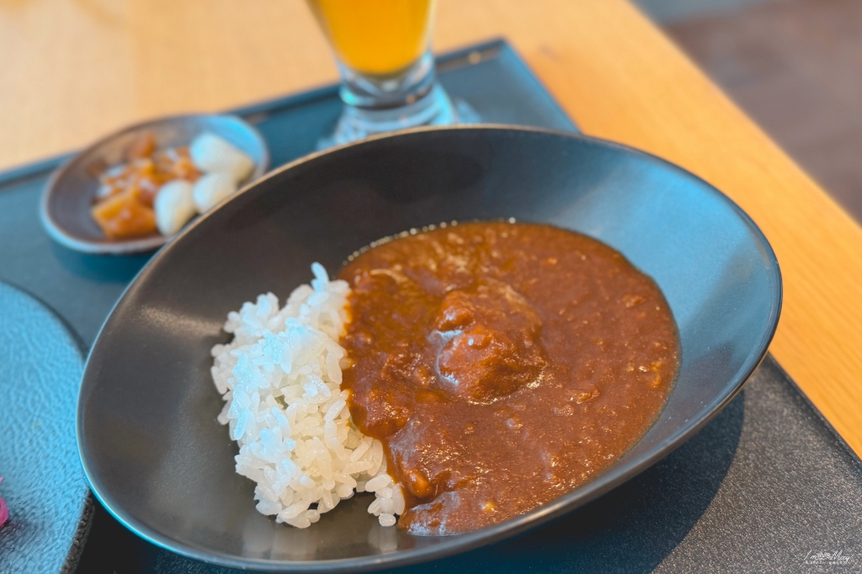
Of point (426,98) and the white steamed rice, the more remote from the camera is point (426,98).
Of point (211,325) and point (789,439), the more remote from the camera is point (211,325).
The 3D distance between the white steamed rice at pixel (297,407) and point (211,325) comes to 59 millimeters.
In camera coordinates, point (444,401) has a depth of 319 millimeters.
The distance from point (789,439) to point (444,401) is 109 millimeters.
